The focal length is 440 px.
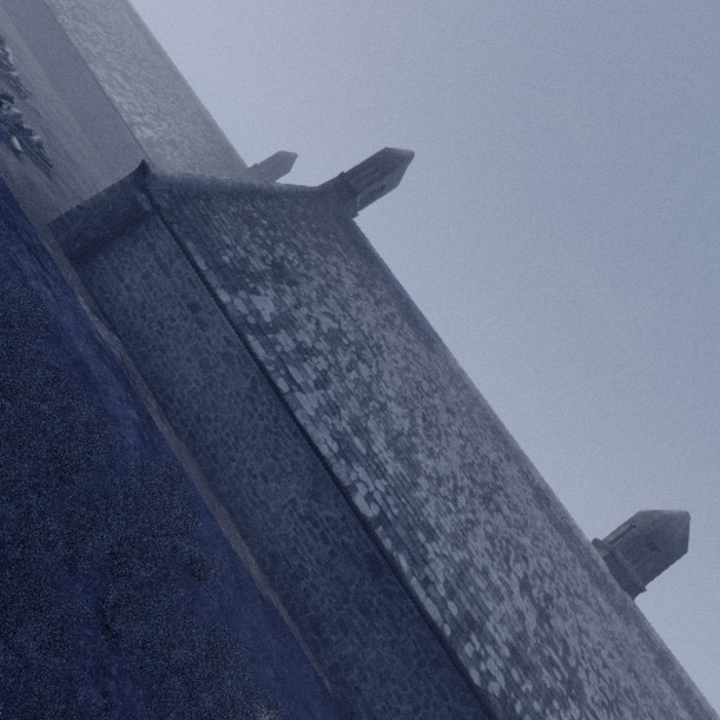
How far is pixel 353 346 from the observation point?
1476cm

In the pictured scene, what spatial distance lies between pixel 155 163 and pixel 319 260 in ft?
69.6

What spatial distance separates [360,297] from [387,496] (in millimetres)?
7466

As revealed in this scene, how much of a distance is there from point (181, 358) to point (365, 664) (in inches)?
356

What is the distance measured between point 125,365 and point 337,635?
8.59 meters

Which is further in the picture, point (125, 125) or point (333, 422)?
point (125, 125)

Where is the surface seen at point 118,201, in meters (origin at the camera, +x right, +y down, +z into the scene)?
(-6.89, -4.54, 12.16)

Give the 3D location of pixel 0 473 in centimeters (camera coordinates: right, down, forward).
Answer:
(-420, 131, 505)

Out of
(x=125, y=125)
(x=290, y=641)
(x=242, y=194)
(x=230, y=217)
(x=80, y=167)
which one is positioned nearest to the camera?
(x=290, y=641)

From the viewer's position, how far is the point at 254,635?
350 inches

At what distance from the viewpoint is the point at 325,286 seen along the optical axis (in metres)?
15.5

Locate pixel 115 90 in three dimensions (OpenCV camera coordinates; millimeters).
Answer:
(-17993, -19837, 31135)

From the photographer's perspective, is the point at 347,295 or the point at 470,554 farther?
the point at 347,295

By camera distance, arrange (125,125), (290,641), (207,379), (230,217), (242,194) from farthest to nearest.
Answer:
1. (125,125)
2. (242,194)
3. (230,217)
4. (207,379)
5. (290,641)

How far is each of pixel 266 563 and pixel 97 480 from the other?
6.14 metres

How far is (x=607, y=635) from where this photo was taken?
1581 centimetres

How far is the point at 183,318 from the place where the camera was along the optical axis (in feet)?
39.8

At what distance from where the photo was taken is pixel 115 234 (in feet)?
40.2

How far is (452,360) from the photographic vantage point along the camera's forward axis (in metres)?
18.7

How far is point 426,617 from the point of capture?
11.1 m

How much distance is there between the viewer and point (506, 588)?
13.4 metres

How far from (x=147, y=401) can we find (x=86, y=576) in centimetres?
623

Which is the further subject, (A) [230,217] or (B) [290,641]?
(A) [230,217]
